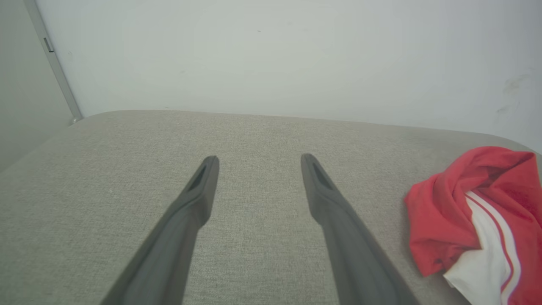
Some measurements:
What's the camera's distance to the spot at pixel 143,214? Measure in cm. 23
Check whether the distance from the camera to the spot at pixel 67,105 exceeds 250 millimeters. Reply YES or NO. YES.
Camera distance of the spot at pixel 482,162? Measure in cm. 22
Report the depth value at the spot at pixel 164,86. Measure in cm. 60
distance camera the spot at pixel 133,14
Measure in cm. 50
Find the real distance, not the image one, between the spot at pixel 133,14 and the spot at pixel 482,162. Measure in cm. 73
